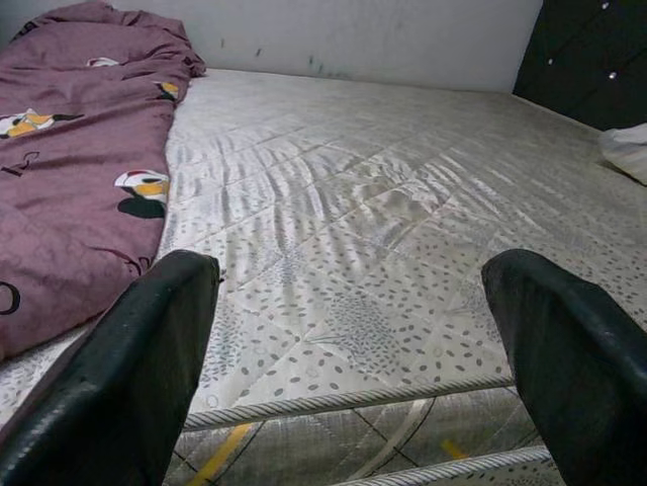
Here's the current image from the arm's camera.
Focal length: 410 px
camera-nearest of the spot at (595, 215) and the spot at (528, 142): The spot at (595, 215)
camera-nearest of the spot at (114, 192) and the spot at (312, 102): The spot at (114, 192)
camera-nearest of the spot at (203, 243) and the spot at (496, 399): The spot at (496, 399)
the spot at (410, 411) depth estimate: 33.5 centimeters
the spot at (410, 411) to the spot at (203, 243) straight line: 30.1 centimeters
straight-line distance the spot at (114, 192) to the spot at (528, 142): 100.1 centimeters
